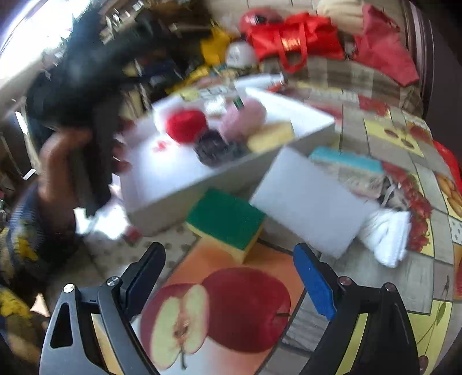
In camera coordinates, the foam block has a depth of 12 cm.
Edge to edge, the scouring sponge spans 6 cm.
